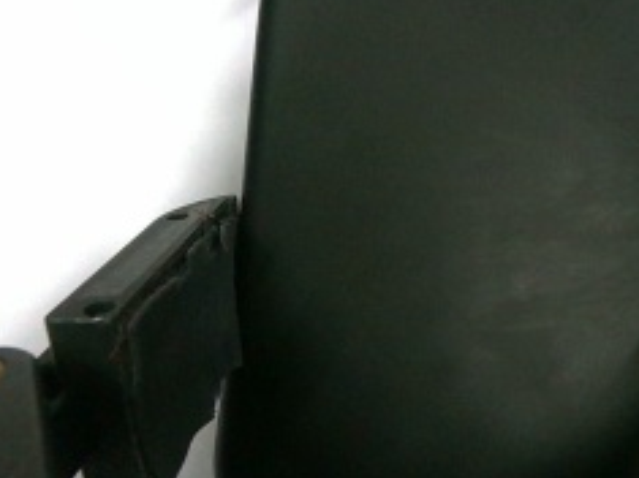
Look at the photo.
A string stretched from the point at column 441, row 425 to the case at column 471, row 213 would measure 3.2cm.
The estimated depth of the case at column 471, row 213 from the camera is 8.8cm.
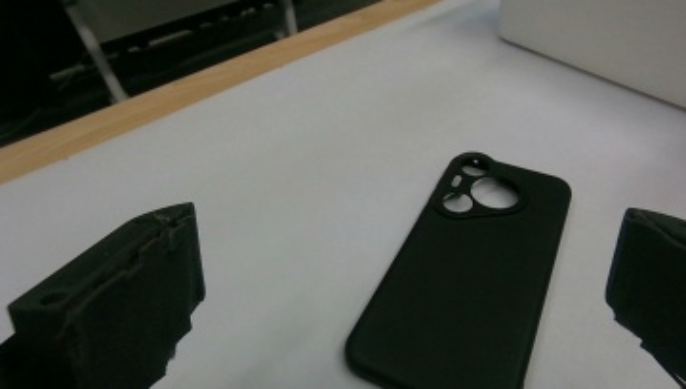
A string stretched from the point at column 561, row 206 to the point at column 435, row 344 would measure 11.7cm.
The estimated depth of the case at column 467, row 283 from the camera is 20.2cm.
